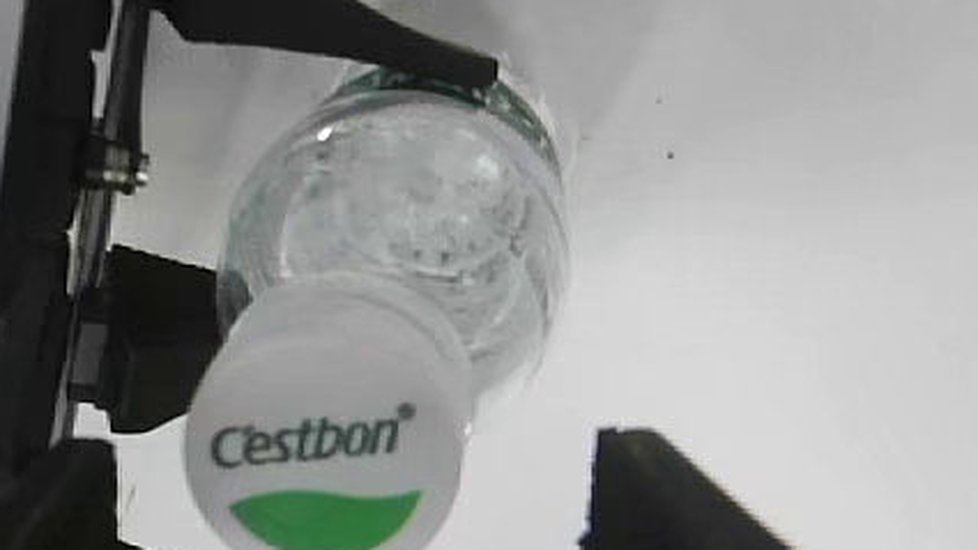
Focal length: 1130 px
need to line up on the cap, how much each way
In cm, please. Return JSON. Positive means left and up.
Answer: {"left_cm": 0.3, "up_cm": 0.6}
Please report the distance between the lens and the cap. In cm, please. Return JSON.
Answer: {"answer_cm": 12.1}
